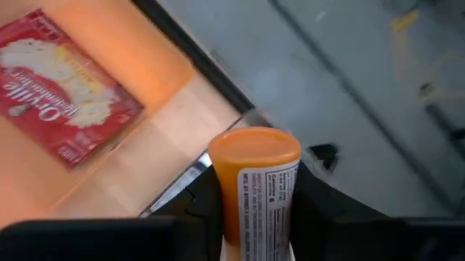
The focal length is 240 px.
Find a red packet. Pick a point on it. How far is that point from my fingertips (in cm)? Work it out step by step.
Where the fingertips would meet: pixel (254, 169), depth ≈ 10.9 cm
Red packet: pixel (62, 102), depth ≈ 24.9 cm
Forward = object depth - fingertip depth = 24.9 - 10.9 = 14.0 cm
Right of the fingertips ≈ -19.1 cm
Down from the fingertips ≈ -4.7 cm
Total distance = √(forward² + right² + down²) = √(14.0² + (-19.1)² + (-4.7)²) = 24.1 cm
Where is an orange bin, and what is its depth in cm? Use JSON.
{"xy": [156, 54], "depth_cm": 31.4}
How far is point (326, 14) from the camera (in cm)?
181.0
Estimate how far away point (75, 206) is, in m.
0.249
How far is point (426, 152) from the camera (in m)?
1.991
